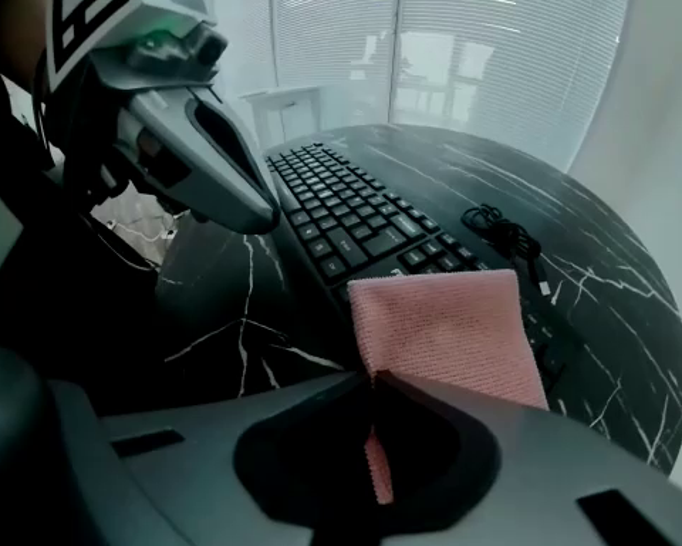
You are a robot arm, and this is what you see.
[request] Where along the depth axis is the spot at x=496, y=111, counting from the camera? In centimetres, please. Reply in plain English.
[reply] The z-distance from the camera to the spot at x=496, y=111 is 73.1cm.
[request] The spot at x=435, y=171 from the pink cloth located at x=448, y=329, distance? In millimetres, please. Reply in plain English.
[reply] The spot at x=435, y=171 and the pink cloth located at x=448, y=329 are 281mm apart.
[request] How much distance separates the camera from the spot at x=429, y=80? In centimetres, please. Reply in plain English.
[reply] The z-distance from the camera to the spot at x=429, y=80 is 84.1cm.
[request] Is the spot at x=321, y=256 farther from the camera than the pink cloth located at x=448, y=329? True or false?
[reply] True
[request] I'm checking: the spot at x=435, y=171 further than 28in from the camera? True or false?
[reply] False
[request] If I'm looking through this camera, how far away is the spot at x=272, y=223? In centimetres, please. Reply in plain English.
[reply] The depth of the spot at x=272, y=223 is 13.0cm.
